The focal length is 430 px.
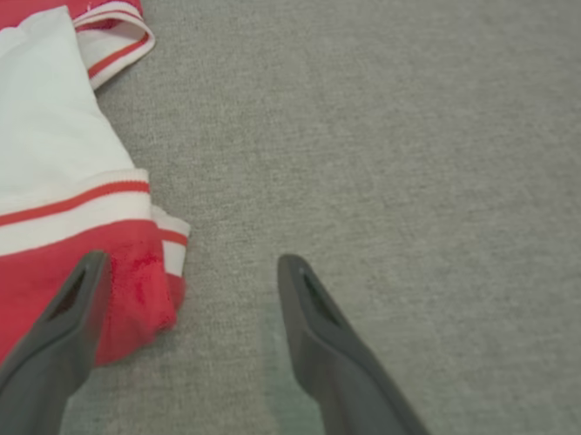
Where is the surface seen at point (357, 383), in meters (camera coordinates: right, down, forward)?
(0.011, 0.028, 0.075)

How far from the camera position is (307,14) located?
0.209 metres

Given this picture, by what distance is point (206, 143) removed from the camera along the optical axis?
156 mm

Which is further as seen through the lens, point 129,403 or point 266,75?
point 266,75

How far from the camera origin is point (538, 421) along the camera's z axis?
0.397 ft

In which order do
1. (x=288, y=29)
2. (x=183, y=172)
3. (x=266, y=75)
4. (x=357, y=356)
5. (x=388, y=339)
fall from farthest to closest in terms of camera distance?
(x=288, y=29) → (x=266, y=75) → (x=183, y=172) → (x=388, y=339) → (x=357, y=356)

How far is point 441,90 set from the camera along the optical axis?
0.187m

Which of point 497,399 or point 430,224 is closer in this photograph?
point 497,399

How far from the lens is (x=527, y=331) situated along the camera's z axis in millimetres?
134

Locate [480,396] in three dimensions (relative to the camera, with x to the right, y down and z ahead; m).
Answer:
(0.050, 0.048, 0.122)

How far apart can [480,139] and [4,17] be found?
214 mm

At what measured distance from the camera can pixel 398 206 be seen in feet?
0.498

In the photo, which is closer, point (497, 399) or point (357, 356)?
point (357, 356)

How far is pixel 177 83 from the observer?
0.570 ft

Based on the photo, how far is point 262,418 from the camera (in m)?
0.110

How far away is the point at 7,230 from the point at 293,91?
11.8cm

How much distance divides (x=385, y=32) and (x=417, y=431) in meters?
0.180

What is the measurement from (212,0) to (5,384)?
20.5 centimetres

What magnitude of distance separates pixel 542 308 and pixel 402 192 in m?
0.052

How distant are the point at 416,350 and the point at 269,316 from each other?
0.041 meters

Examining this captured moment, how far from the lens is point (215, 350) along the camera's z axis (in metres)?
0.117

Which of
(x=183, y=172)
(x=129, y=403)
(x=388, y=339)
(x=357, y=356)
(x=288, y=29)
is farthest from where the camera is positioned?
(x=288, y=29)

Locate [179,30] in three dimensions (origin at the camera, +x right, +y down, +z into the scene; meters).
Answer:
(-0.051, -0.087, 0.196)
